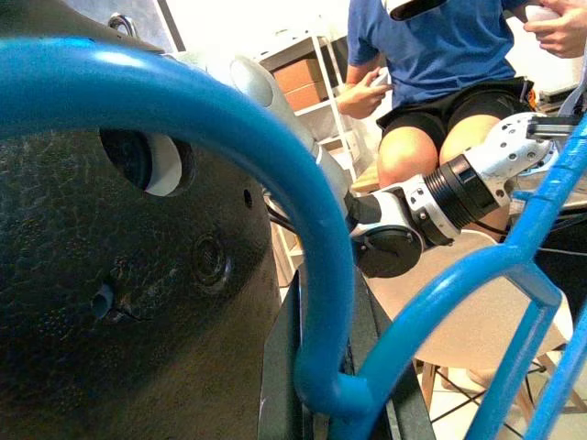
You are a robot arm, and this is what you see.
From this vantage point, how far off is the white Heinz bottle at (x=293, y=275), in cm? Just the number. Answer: not in the image
